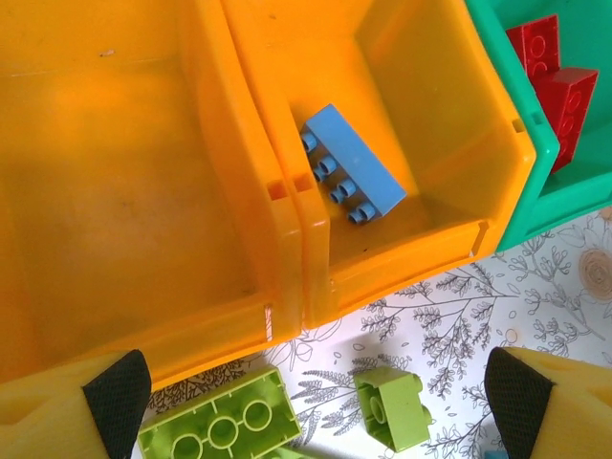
If this photo were mirrored horizontally, would the clamped red brick at (564, 91) appear to the left or right of the blue lego at (342, 163)?
Answer: left
Does a leftward nudge carry the orange bin at (403, 66) toward the centre or away from the centre of the image?
Answer: toward the centre
Pulling a blind down over this picture from the top, which disappears first: the blue lego at (342, 163) or the clamped red brick at (564, 91)?
Answer: the clamped red brick
If the blue lego at (342, 163) stays put and the clamped red brick at (564, 91) is nudged so they separate, which way is the clamped red brick at (564, 91) nudged, left or right, as the camera sees it?
Answer: right
